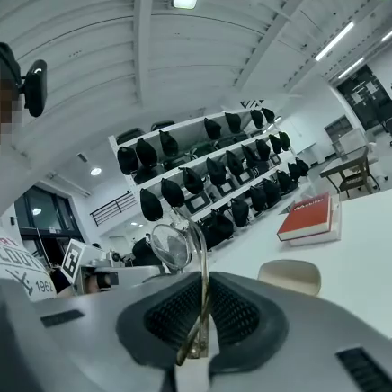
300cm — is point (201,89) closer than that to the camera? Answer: Yes.
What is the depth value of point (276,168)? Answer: Roughly 136.3cm.
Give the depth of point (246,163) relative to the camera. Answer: 129.5cm.
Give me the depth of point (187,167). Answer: 111.4cm, roughly.
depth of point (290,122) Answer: I'd estimate 399.8cm.
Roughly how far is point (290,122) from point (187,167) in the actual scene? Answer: About 520.7cm.
